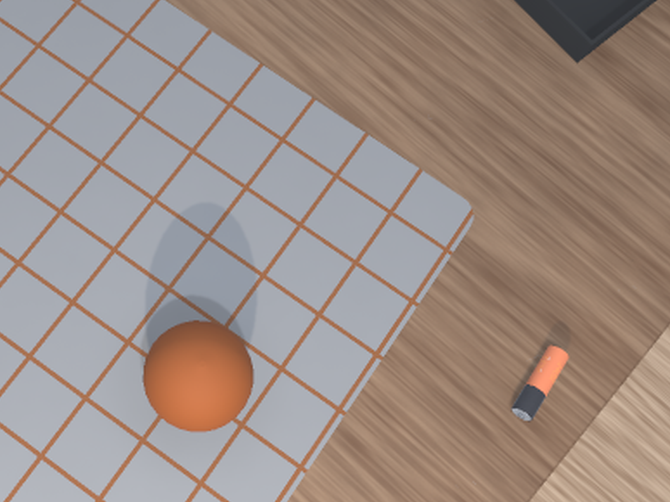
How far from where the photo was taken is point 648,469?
4.807 feet

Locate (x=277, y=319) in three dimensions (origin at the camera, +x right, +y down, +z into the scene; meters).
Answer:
(-0.037, 0.044, 0.713)

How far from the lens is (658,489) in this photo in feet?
4.789

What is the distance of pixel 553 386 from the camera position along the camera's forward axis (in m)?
0.734

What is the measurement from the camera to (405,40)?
79.7cm

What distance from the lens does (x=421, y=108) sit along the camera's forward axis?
0.782m

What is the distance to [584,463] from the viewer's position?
4.763 feet

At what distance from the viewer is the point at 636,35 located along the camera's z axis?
32.83 inches

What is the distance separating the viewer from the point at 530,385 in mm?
719

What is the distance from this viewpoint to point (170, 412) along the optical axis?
0.633 metres
